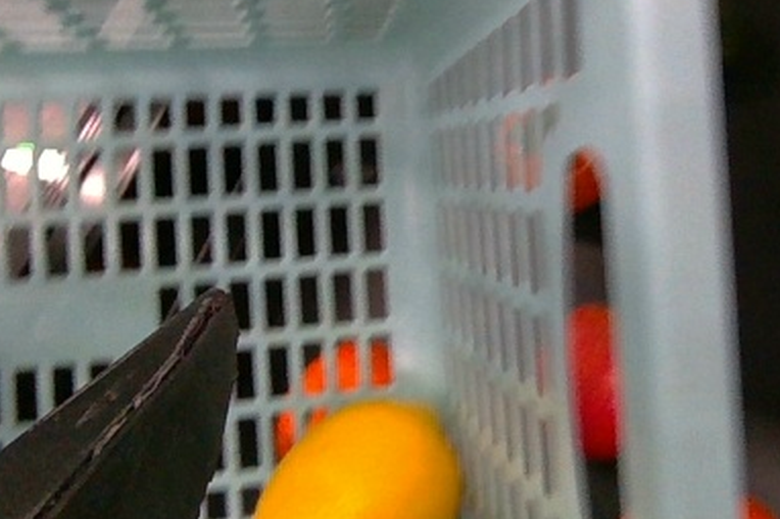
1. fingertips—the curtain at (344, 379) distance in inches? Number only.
Not in this picture
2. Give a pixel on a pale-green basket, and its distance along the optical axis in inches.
(658, 50), 6.1 in
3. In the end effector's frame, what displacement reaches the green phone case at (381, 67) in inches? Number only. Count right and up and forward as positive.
Green phone case not visible
